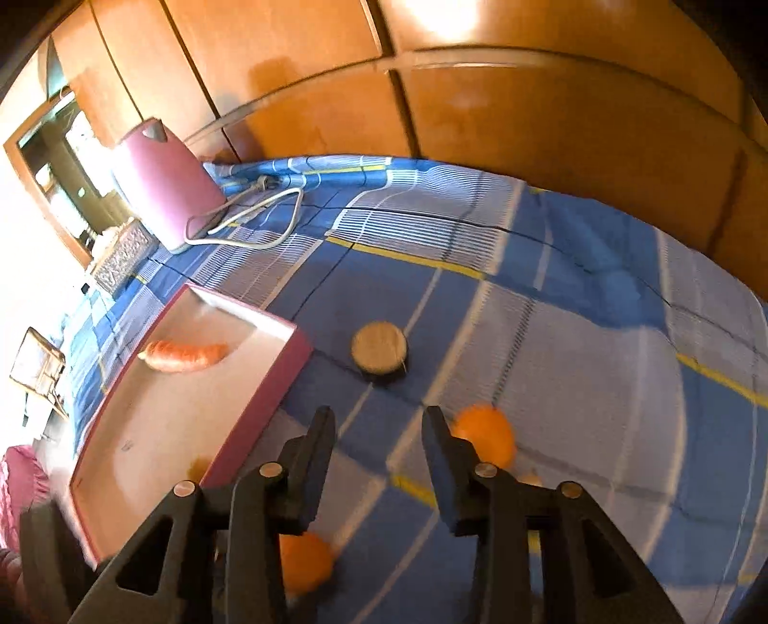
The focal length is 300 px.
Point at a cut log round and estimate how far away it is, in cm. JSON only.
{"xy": [379, 347], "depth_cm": 17.8}
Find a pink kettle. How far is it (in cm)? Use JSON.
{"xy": [163, 185], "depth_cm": 31.9}
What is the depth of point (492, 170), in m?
0.28
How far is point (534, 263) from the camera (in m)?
0.20
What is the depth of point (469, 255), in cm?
22.3
